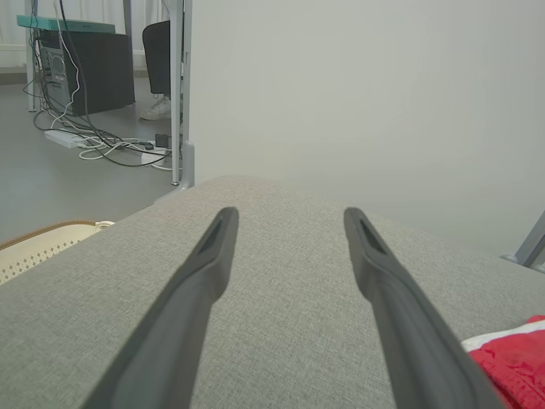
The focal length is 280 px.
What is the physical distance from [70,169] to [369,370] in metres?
1.546

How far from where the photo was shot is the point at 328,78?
678mm

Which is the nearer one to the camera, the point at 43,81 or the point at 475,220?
the point at 475,220

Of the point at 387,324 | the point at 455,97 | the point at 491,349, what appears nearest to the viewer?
the point at 387,324

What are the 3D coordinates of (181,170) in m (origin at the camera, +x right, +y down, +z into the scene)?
(-0.367, -0.139, 1.170)

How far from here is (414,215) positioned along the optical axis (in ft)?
2.295

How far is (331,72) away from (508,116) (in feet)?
1.313

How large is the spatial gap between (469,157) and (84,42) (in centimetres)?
214.5

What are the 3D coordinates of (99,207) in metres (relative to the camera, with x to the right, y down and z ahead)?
(-0.658, 0.009, 1.124)

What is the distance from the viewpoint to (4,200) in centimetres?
111.4

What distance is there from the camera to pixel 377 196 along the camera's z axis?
28.74 inches

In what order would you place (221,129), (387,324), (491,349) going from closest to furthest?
(387,324), (491,349), (221,129)

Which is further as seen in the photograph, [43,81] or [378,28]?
[43,81]

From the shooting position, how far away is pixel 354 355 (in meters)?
0.222

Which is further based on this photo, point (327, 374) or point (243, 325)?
point (243, 325)

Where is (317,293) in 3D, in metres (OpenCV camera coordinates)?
(0.044, 0.087, 0.275)

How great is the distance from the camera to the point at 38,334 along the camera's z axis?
0.723ft

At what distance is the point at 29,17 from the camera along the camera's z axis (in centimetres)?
158.8

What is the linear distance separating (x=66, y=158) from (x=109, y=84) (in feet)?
2.670

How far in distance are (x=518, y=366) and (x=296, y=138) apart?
693 millimetres

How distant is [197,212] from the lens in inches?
15.44

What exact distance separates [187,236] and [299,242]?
13.3 centimetres

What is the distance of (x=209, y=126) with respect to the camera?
934 mm
